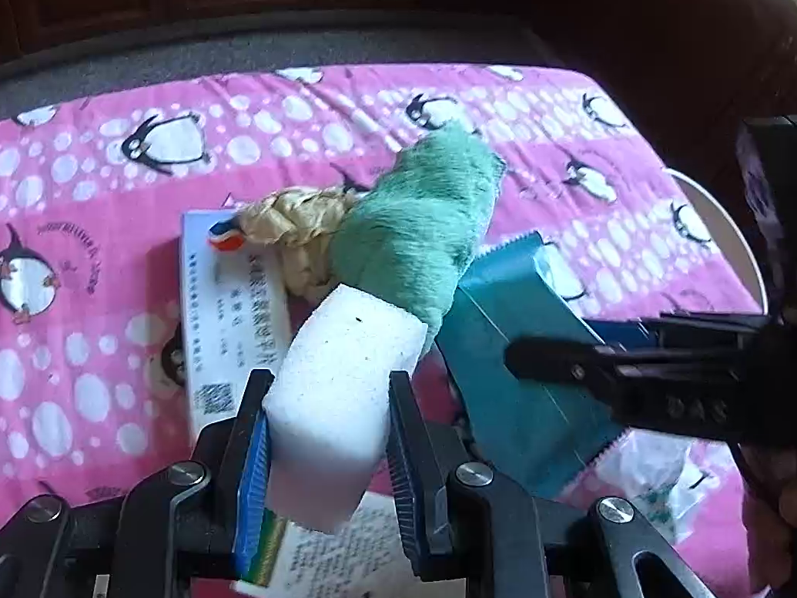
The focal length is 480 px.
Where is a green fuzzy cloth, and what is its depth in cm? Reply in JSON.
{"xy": [409, 240], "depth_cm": 18.3}
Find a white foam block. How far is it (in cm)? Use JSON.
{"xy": [327, 401], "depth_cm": 10.4}
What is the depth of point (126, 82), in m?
1.04
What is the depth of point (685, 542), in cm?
16.6
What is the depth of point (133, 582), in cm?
5.1
